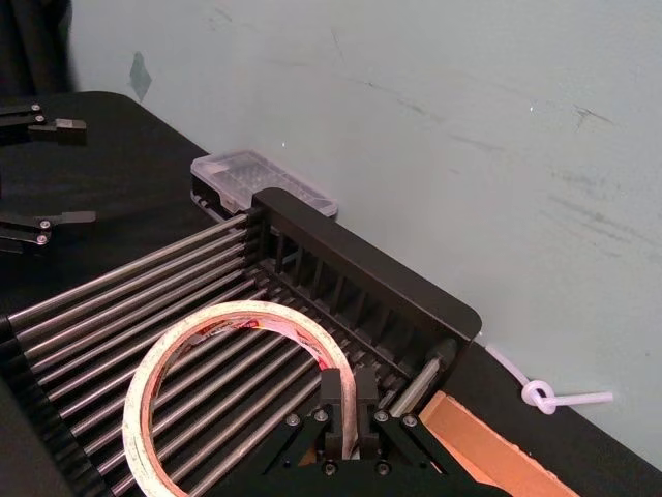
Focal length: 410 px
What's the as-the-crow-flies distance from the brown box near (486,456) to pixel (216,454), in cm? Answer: 18.3
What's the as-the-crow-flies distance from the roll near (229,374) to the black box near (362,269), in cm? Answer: 12.5
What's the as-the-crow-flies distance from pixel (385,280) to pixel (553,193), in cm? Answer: 13.8
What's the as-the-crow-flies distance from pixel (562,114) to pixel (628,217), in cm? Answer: 8.1
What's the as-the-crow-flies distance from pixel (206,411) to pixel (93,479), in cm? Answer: 7.3
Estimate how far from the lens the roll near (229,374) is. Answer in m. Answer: 0.298
